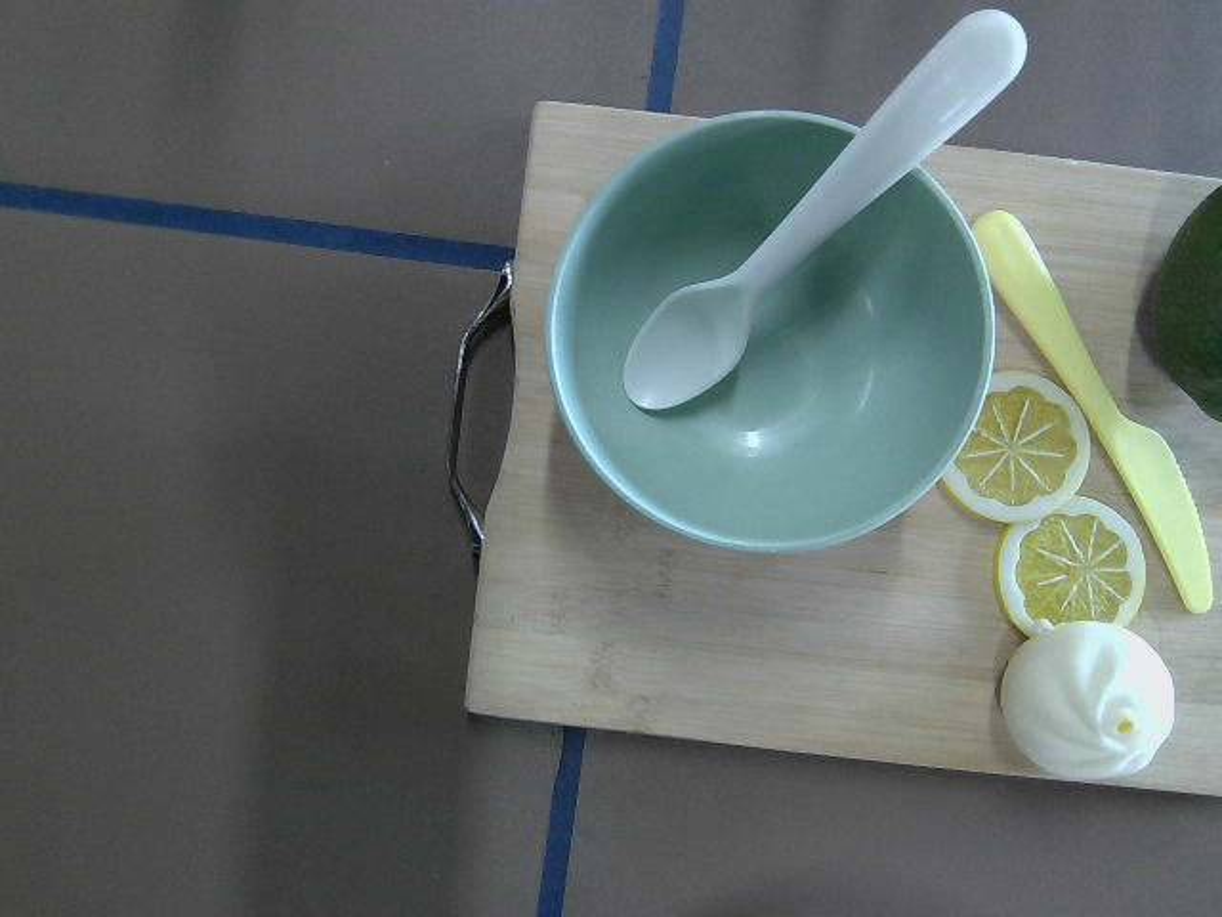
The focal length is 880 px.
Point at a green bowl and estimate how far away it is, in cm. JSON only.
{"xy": [850, 402], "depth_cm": 31.1}
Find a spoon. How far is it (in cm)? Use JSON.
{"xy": [690, 344], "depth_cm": 31.0}
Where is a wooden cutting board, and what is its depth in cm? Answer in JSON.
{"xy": [867, 648], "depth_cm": 34.4}
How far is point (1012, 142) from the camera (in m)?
0.356
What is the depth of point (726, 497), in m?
0.297
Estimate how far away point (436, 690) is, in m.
0.355
